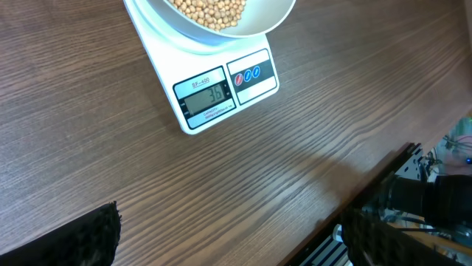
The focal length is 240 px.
the scale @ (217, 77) forward offset from fingertips along the tool axis	213 mm
fingertips to the grey display along approach axis	202 mm
TCP lateral offset to the scale	left 22 mm
lateral correction for the grey display	left
